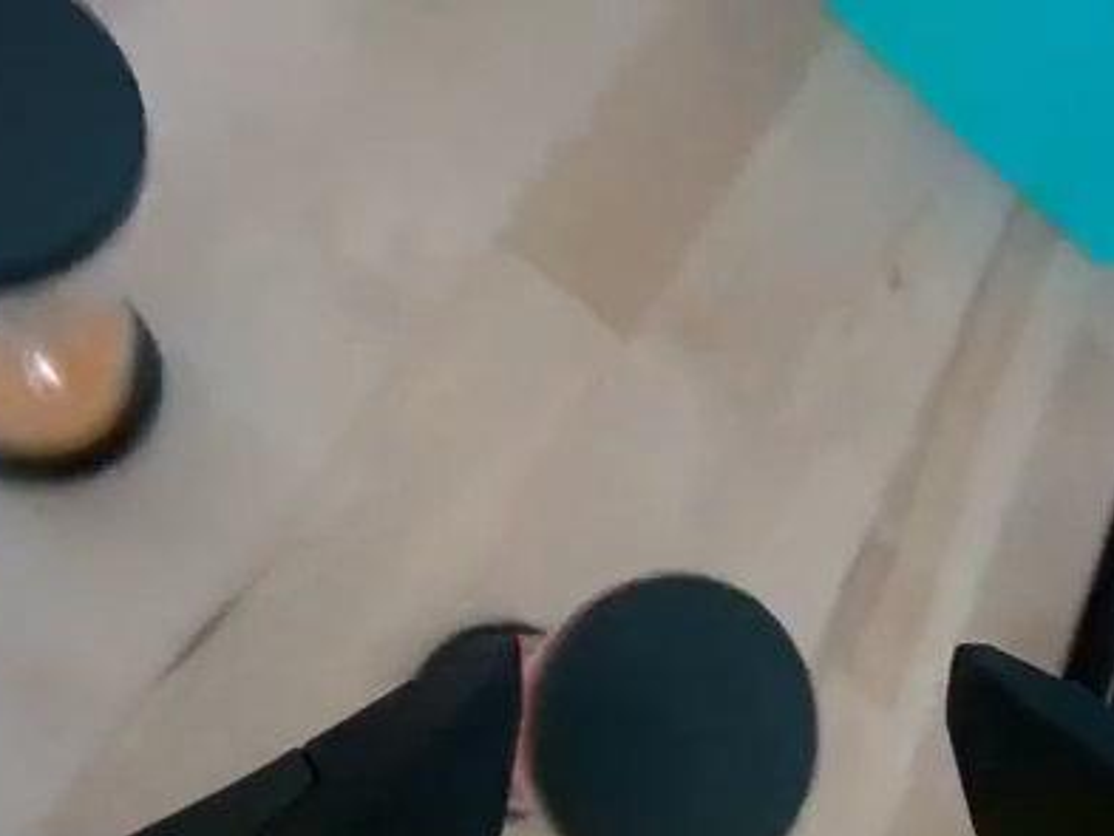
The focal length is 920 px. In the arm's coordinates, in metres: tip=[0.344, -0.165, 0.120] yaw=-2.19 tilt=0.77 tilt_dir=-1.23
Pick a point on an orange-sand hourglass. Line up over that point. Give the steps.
Orange-sand hourglass: pixel (18, 383)
Going straight down, the gripper lands at: (639, 692)
Offset right in the image ≈ -0.088 m
Offset up in the image ≈ 0.056 m
Image right, in the arm's axes = (cos(yaw), sin(yaw)) = (cos(-2.19), sin(-2.19)) = (-0.580, -0.814)
Image up, in the arm's axes = (-sin(yaw), cos(yaw)) = (0.814, -0.580)
Move = offset right × image right + offset up × image up = -0.088 × (-0.580, -0.814) + 0.056 × (0.814, -0.580) = (0.097, 0.039) m
Target = tip + move = (0.344, -0.165) + (0.097, 0.039) = (0.441, -0.126) m
Length of the move = √(0.097² + 0.039²) = 0.105 m
Lined up before the move (within 0.02 m)? 0.105 ≥ 0.02, so no
